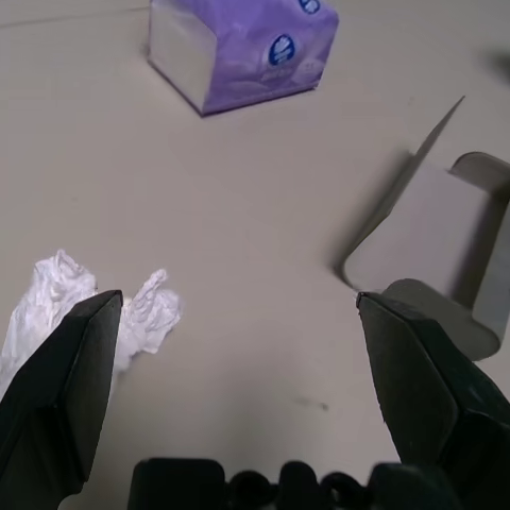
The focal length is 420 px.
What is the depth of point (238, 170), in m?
0.280
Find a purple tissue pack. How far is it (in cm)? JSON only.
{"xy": [228, 53], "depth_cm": 27.9}
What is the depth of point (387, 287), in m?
0.226
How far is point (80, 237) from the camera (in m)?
0.228
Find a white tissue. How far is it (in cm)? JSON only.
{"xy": [62, 282], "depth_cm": 18.8}
